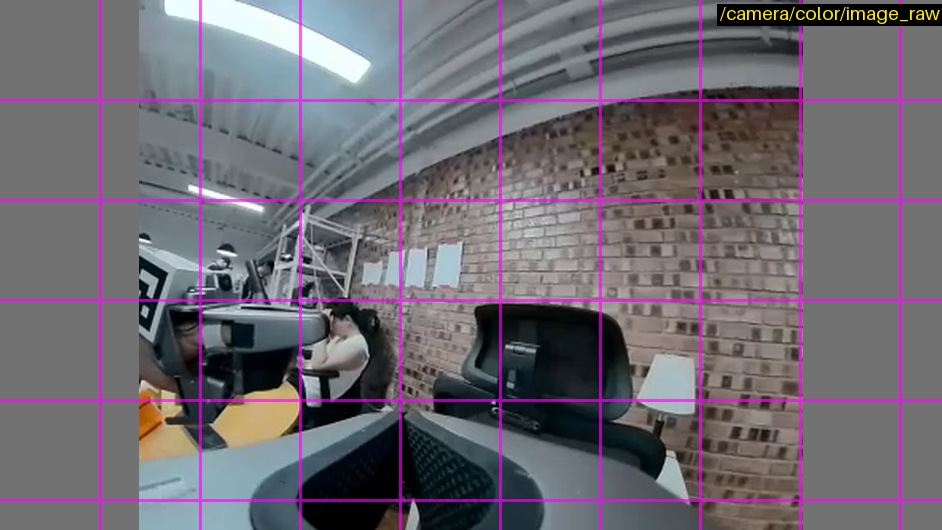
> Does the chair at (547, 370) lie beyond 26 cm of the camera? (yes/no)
Yes.
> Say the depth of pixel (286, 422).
48 cm.
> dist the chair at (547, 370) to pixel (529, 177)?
122 cm.
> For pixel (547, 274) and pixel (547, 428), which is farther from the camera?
Pixel (547, 274).
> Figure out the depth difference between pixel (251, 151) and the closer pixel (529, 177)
73 cm.
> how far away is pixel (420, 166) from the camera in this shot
200 cm.
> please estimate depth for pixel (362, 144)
195 cm.
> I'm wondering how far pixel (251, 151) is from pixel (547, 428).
376 cm.
